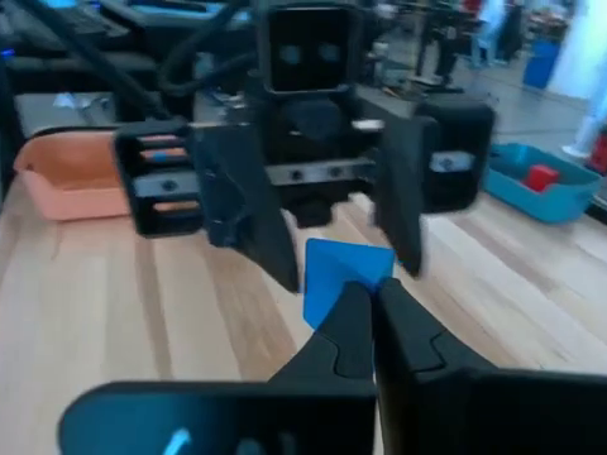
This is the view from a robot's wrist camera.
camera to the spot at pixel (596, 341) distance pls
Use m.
0.349
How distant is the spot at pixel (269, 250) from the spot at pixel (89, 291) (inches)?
10.6
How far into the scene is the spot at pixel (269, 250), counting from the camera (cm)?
15.0
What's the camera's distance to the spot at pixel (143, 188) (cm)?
19.2
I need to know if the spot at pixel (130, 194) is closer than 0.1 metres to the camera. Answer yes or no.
no
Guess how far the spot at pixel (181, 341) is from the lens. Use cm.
31.5
